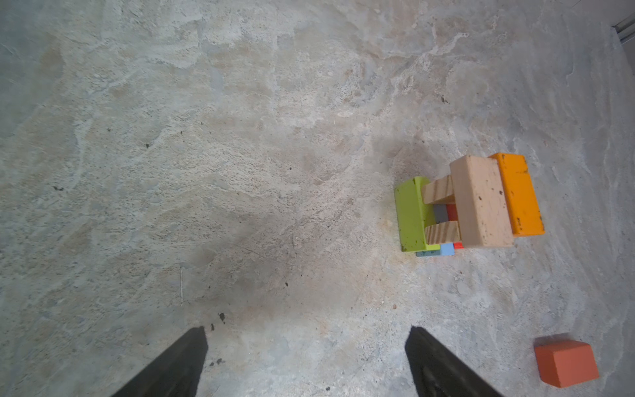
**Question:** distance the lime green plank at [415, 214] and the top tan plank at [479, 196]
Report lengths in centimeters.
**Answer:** Roughly 5.2cm

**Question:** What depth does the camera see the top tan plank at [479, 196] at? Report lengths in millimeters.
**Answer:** Roughly 148mm

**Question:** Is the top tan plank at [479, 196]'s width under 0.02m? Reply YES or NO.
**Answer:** NO

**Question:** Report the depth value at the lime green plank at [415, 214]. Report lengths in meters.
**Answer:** Roughly 0.194m

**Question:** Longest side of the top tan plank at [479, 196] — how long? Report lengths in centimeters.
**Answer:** Roughly 5.9cm

